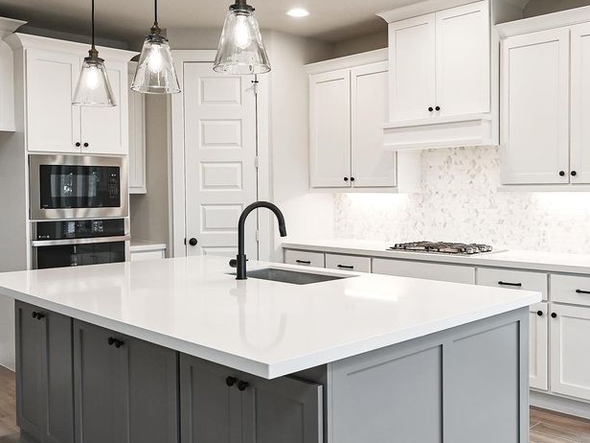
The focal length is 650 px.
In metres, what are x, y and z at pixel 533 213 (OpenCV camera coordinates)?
(1.61, -0.06, 4.27)

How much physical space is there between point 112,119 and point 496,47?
2832 mm

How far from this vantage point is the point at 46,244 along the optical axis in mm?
4723

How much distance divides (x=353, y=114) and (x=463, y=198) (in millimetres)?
1097

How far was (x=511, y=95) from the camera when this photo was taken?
159 inches

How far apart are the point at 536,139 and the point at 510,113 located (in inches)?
10.1

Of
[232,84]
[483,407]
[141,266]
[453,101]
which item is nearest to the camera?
[483,407]

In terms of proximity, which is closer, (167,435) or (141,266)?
(167,435)

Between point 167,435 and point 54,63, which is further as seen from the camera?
point 54,63

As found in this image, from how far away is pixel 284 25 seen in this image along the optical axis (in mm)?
5222

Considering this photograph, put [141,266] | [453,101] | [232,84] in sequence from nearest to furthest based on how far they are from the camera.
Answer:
[141,266], [453,101], [232,84]

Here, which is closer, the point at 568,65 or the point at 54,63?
the point at 568,65

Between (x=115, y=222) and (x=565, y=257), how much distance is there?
10.7 feet

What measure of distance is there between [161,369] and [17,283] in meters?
1.04

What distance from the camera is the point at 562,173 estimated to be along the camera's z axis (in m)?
3.79

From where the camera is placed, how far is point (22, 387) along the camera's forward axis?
3342 millimetres

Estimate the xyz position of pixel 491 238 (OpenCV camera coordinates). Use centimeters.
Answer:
(140, 12, 453)

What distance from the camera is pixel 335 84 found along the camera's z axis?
5.27m

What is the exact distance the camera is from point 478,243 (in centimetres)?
462

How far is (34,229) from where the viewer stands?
185 inches

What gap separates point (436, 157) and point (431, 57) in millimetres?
818

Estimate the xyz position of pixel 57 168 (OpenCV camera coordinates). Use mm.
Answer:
(-1672, -375, 4807)

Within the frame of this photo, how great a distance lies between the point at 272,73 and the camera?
532 cm
